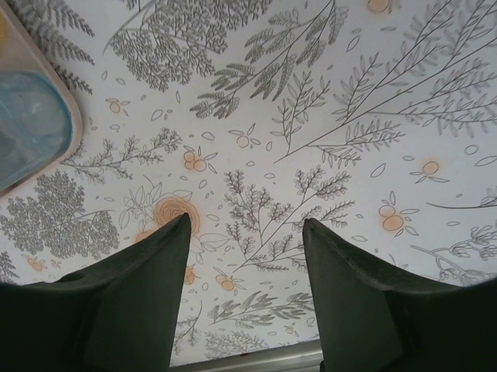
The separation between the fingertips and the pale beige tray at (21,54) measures 0.20 meters.
